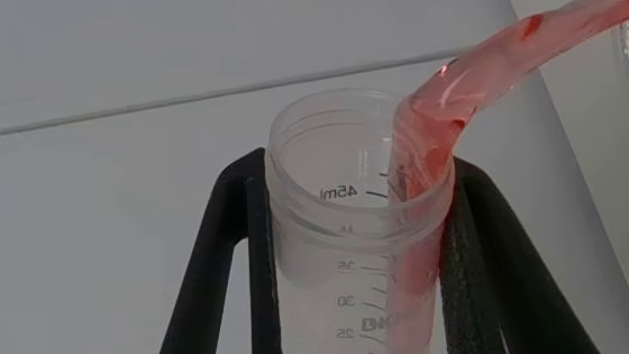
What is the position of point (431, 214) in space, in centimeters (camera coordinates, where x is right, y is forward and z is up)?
(1.9, 11.6, -0.6)

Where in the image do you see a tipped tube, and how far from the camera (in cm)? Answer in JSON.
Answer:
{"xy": [355, 278], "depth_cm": 11.9}

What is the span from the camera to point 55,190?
15.61 inches

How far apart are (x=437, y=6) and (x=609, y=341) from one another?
0.224m

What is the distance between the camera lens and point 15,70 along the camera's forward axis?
1.406 ft

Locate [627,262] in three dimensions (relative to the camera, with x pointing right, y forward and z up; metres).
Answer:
(0.166, 0.385, -0.046)

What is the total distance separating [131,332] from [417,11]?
25.8 centimetres

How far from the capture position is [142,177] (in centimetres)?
40.2

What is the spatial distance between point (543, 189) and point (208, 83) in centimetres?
20.1

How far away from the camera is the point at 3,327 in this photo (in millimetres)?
364

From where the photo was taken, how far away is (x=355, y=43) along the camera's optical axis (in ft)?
1.463

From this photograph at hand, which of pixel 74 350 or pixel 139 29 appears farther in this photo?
pixel 139 29

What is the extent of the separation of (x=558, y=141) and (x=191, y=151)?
0.694ft

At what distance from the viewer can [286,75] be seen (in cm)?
43.3

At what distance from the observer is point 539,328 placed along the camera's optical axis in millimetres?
92

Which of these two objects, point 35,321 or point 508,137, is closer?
point 35,321

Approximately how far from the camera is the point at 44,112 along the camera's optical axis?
417 mm
